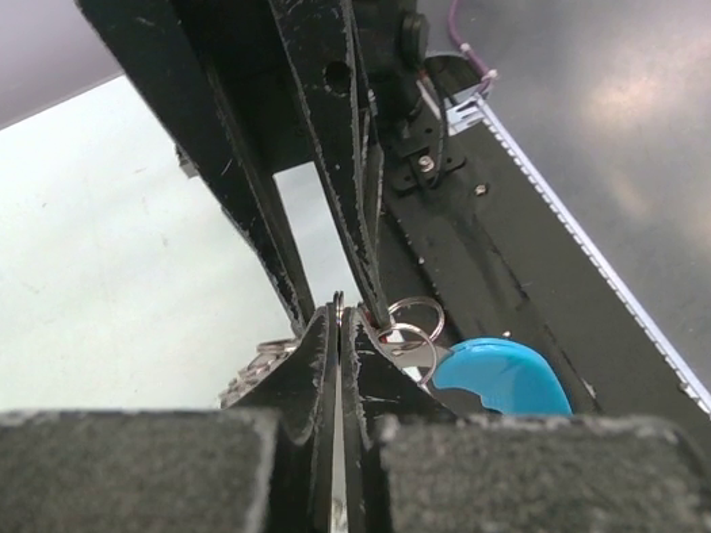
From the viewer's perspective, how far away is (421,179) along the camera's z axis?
46.8 cm

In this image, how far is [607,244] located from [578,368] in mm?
106

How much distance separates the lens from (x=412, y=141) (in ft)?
1.60

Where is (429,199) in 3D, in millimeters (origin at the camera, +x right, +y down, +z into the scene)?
(65, -59, 466)

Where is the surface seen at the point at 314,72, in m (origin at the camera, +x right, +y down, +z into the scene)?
(-0.011, -0.053, 0.142)

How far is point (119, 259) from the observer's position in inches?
20.08

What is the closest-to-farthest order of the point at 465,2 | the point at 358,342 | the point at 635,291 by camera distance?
the point at 358,342 < the point at 635,291 < the point at 465,2

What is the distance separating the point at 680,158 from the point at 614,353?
185 millimetres

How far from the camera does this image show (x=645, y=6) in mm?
522

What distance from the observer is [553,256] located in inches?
16.56

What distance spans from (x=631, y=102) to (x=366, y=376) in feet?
1.59

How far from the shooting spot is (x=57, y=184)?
1.882ft

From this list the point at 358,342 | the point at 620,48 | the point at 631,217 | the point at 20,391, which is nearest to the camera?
the point at 358,342

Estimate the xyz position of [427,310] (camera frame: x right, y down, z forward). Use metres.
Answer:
(0.057, 0.035, 0.426)

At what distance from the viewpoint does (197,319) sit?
0.46 metres

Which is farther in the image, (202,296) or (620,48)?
(620,48)

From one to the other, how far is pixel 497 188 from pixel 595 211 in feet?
0.26

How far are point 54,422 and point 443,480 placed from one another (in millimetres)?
25

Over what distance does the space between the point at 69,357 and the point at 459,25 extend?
0.51 meters

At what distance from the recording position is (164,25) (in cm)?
13.1

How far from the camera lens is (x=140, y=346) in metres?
0.46

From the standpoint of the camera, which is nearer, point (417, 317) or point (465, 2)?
point (417, 317)

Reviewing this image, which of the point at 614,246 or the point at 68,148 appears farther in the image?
the point at 68,148
